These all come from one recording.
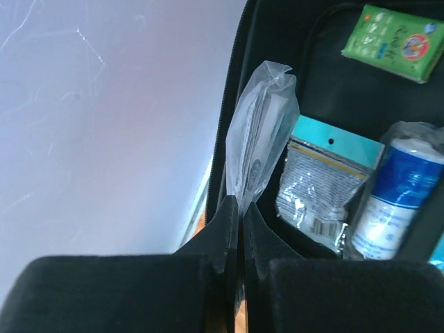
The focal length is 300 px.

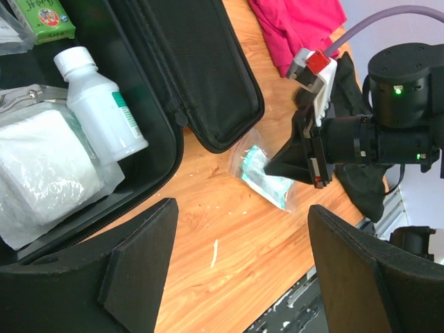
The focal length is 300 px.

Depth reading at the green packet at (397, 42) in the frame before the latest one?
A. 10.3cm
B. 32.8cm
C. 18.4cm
C. 18.4cm
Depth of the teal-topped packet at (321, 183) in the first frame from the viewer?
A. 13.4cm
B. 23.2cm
B. 23.2cm
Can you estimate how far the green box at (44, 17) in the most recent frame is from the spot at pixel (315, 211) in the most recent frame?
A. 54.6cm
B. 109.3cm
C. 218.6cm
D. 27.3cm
D. 27.3cm
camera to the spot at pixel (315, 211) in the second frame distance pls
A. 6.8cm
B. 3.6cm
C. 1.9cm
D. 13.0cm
D. 13.0cm
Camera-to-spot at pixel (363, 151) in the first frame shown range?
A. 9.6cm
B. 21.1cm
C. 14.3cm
B. 21.1cm
